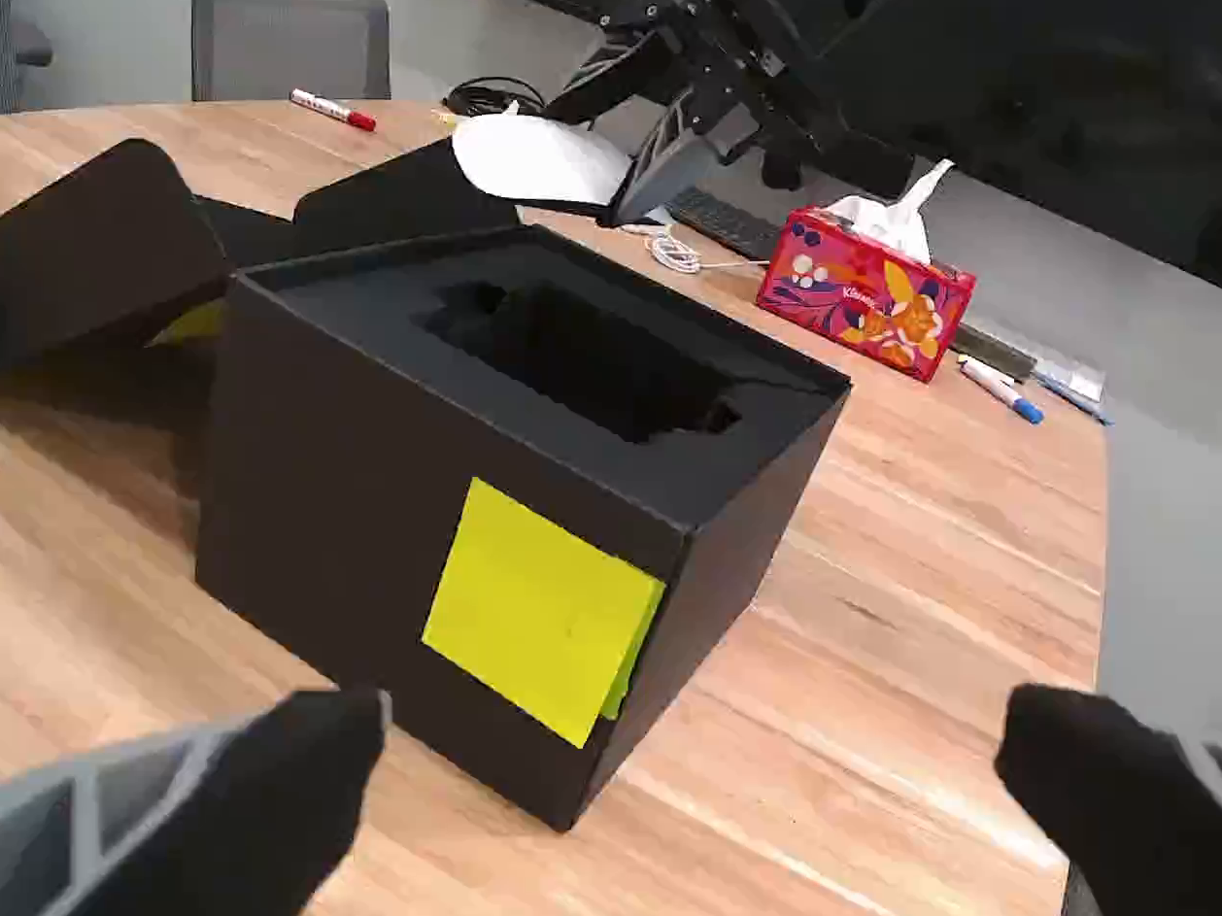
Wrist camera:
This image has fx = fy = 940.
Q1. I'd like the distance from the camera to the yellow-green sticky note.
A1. 35.4cm from the camera.

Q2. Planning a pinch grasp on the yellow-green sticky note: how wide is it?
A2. I'd put it at 8.3cm.

